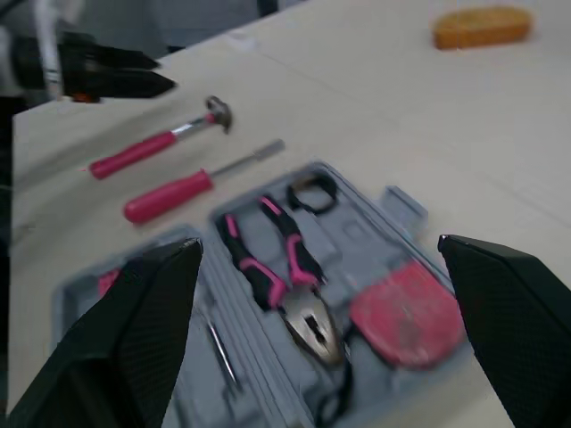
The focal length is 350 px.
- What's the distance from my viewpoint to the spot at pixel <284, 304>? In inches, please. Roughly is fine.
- about 9 in
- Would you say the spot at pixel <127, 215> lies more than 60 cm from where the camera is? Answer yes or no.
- no
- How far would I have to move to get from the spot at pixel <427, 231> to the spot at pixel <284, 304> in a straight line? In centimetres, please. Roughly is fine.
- about 13 cm
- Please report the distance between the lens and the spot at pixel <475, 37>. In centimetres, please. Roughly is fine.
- about 45 cm
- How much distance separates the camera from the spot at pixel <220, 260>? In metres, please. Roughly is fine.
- about 0.26 m
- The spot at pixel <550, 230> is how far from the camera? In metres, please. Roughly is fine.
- about 0.25 m
